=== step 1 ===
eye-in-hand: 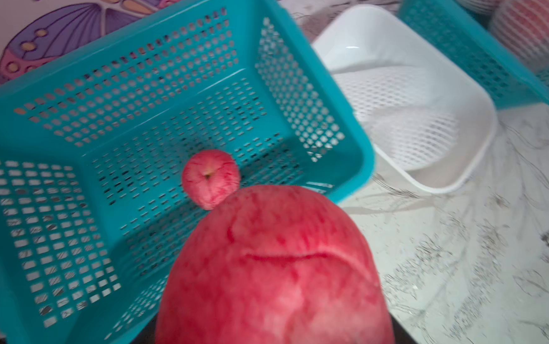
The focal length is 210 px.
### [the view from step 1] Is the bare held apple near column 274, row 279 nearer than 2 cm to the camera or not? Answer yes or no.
No.

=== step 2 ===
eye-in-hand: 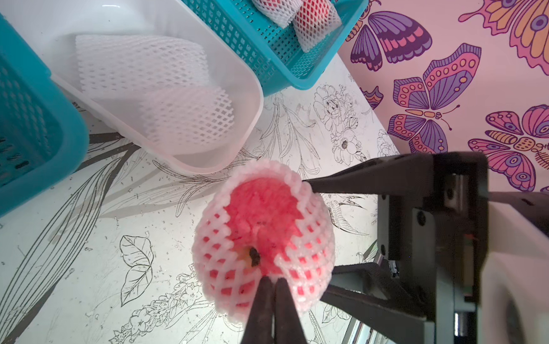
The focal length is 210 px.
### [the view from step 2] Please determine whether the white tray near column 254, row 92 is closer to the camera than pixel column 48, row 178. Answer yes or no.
No.

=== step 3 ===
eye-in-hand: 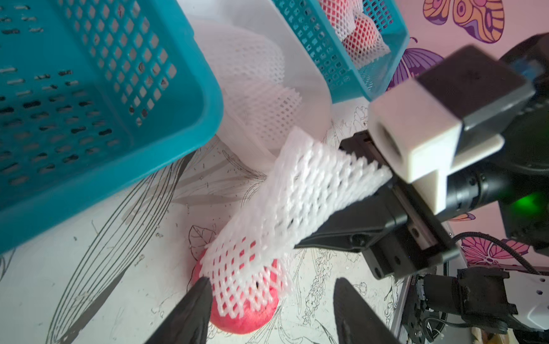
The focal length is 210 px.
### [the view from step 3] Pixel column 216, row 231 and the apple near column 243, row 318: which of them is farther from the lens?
Pixel column 216, row 231.

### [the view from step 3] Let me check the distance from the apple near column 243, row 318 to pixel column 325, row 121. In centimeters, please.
22.2 cm.

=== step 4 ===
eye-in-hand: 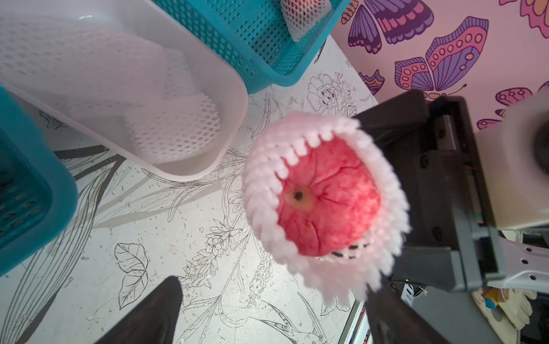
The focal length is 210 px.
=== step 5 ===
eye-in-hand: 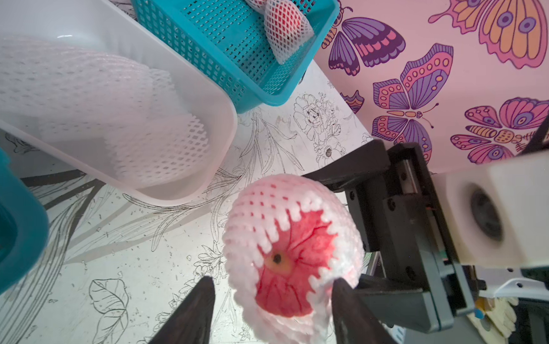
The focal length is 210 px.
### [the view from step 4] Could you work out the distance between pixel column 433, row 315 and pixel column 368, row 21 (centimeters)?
63.9 cm.

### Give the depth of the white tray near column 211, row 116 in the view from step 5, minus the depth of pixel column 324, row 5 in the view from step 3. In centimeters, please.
-8.5 cm.

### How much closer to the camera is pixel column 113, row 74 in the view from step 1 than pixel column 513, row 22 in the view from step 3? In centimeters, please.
17.0 cm.

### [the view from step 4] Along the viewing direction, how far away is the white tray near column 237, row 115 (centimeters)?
27.8 cm.

